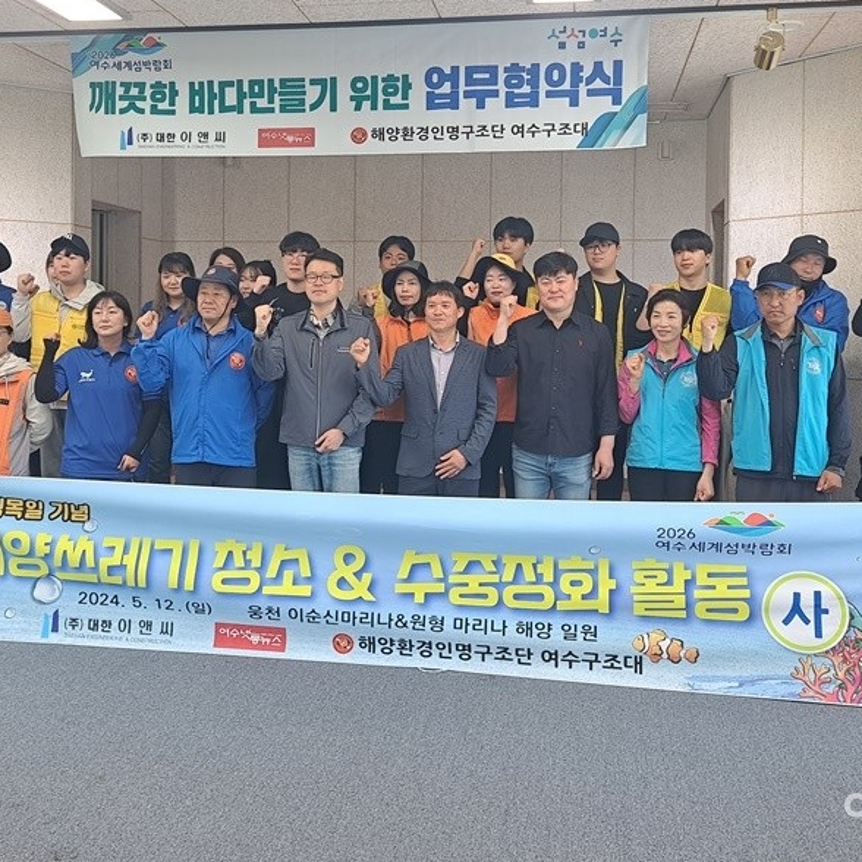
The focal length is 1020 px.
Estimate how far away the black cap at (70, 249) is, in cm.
512.0
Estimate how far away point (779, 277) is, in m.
4.17
